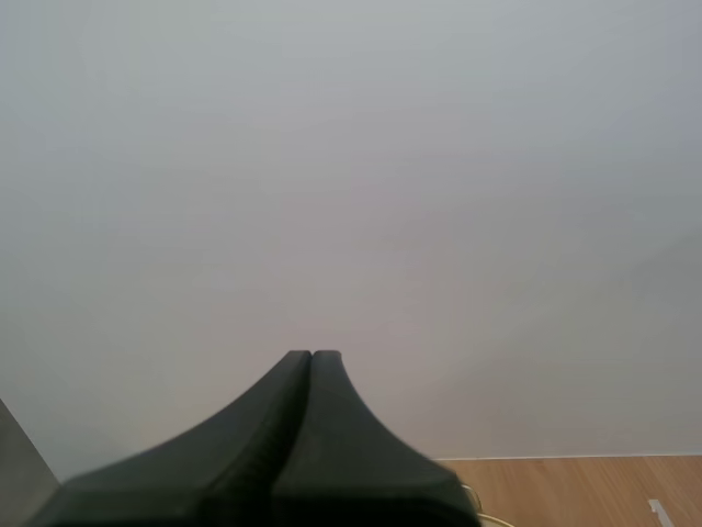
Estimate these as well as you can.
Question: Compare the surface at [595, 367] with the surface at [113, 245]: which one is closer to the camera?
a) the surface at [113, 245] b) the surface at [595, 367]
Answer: a

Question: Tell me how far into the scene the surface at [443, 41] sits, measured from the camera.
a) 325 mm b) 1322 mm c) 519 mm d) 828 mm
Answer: a

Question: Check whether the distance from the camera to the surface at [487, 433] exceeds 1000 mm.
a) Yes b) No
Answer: b

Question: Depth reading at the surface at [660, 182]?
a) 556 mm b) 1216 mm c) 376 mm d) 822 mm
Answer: c

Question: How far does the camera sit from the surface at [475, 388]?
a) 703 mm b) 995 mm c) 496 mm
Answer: c

